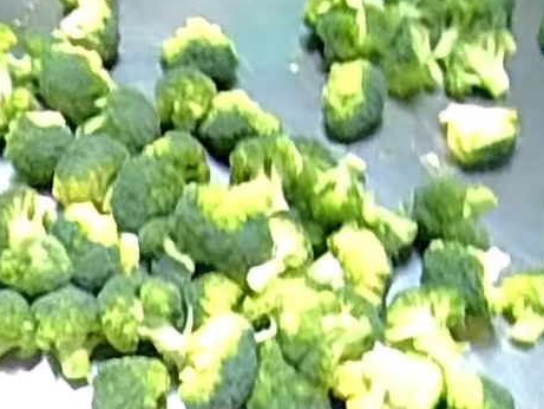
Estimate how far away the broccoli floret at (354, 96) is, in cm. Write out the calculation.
Edges: (354, 60), (354, 143)
Actual span ≈ 6.6 cm
Apparent span = 143 - 60 = 83 px
Focal length ≈ 880 px
Distance from the camera = focal length × actual span / apparent span = 880 × 6.6 / 83 = 70.0 cm
